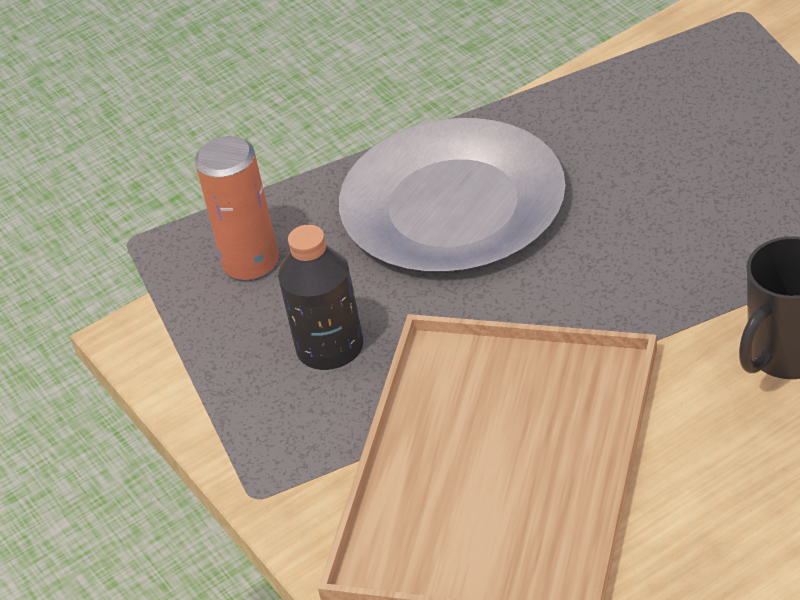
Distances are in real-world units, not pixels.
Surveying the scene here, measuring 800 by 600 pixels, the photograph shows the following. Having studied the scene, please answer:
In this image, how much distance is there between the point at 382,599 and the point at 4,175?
1602 mm

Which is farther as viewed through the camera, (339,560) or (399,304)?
(399,304)

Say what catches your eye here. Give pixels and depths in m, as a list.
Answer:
- bottle (319,301): 1.717 m
- plate (451,194): 1.910 m

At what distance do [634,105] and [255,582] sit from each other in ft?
2.596

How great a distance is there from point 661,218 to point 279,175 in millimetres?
1159

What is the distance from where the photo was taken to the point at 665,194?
187.8 cm

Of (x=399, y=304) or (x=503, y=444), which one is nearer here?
(x=503, y=444)

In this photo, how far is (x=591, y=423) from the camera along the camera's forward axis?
168.9cm

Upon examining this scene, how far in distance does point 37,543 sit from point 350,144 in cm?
78.9

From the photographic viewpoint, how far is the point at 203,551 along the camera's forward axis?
2.462 m

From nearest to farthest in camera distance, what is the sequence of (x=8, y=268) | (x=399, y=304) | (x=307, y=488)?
(x=307, y=488), (x=399, y=304), (x=8, y=268)

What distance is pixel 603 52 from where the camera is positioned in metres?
2.038

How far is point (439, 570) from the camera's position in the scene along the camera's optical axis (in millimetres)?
1601

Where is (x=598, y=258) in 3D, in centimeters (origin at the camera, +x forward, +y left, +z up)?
(183.0, -17.7, 3.7)

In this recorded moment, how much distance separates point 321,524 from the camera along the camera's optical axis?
1.655 metres

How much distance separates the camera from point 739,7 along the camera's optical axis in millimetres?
2061

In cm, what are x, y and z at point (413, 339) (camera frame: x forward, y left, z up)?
(178.4, -1.2, -3.4)

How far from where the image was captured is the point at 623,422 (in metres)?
1.685
